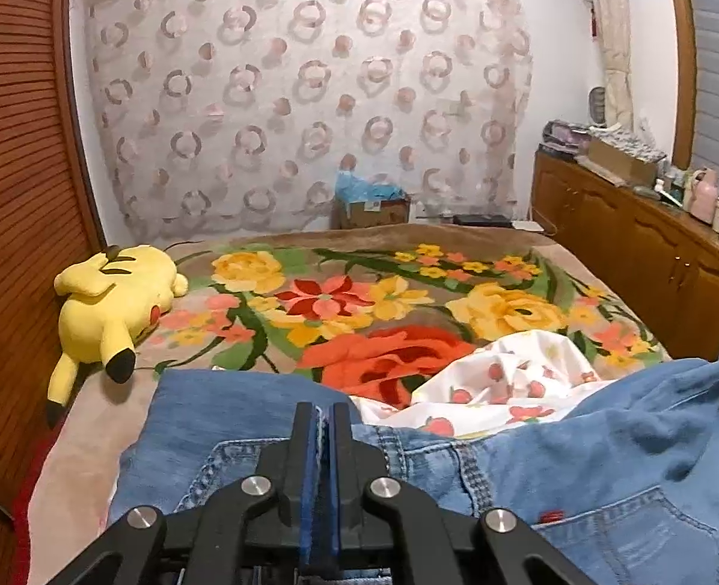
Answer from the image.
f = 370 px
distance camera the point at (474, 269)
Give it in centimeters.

102.3 cm.

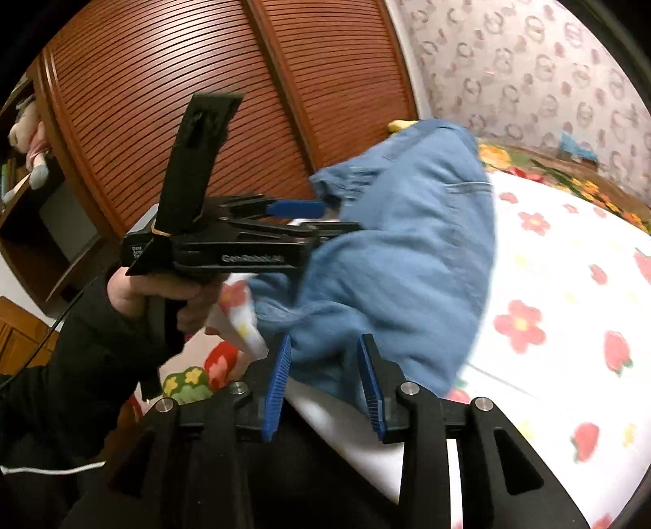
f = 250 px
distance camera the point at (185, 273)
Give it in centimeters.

15.1 cm.

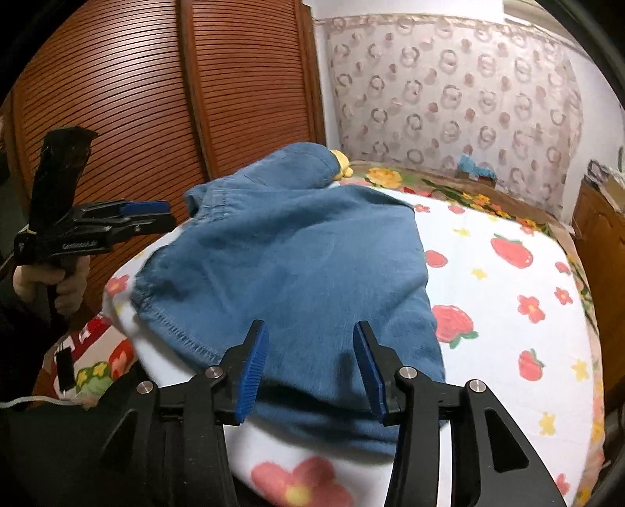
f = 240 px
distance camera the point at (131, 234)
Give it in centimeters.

21.0 cm.

